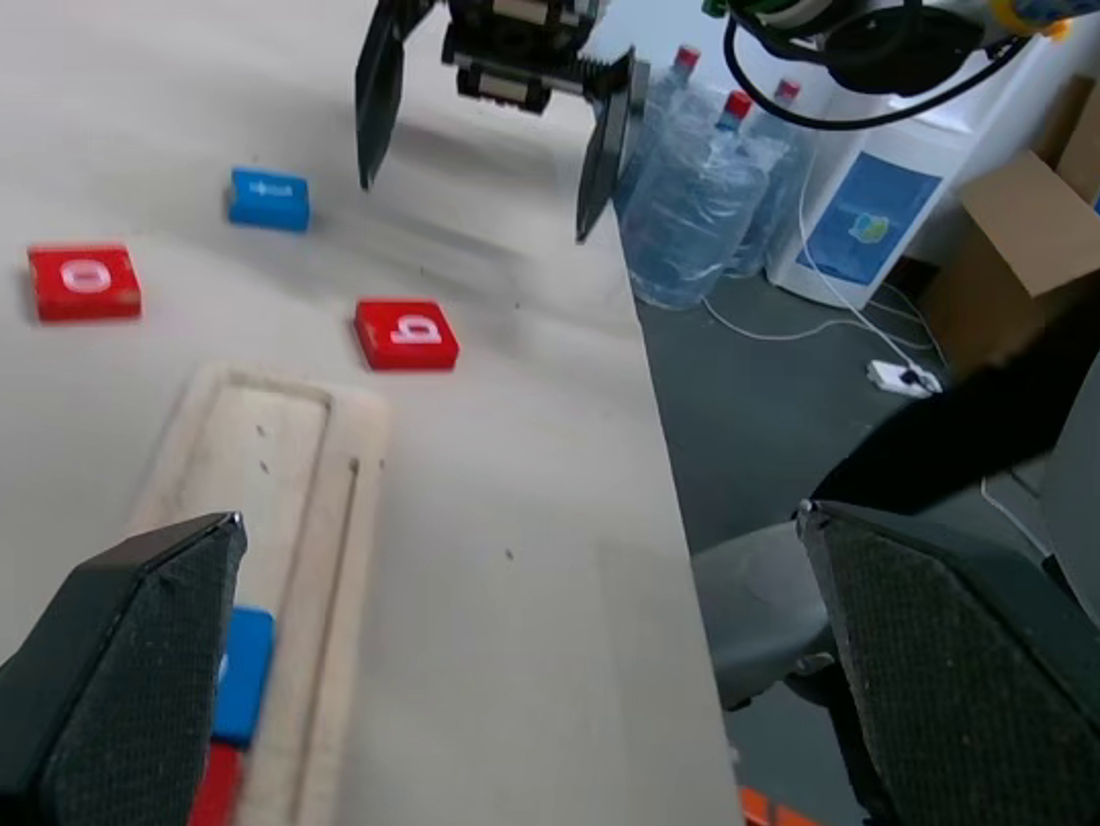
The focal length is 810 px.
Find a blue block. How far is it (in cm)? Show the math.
Location: (266, 197)
Endpoints: (227, 195), (310, 206)
Span in the image = √((310 - 227)² + (206 - 195)²) = 84 px
Actual span ≈ 3.2 cm
Depth = focal length · actual span / span in the image = 810 · 3.2 / 84 = 30.9 cm
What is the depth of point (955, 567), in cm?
7.5
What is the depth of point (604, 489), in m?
0.260
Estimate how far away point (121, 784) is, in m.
0.066
